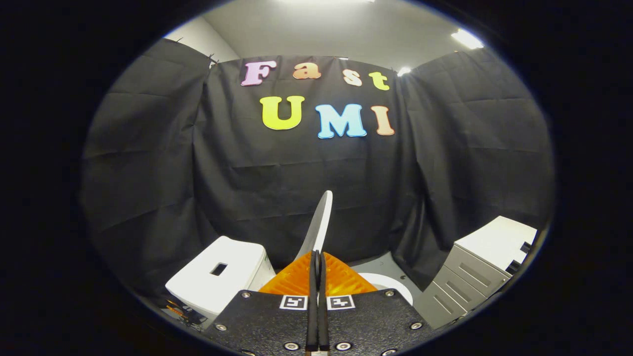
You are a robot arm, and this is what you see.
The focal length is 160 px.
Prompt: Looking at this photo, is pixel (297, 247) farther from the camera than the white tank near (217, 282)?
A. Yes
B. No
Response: A.

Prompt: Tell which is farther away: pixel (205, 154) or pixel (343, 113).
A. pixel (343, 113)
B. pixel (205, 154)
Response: A.

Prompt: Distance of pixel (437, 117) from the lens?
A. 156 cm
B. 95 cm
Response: B.

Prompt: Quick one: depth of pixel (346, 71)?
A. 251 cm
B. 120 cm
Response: B.

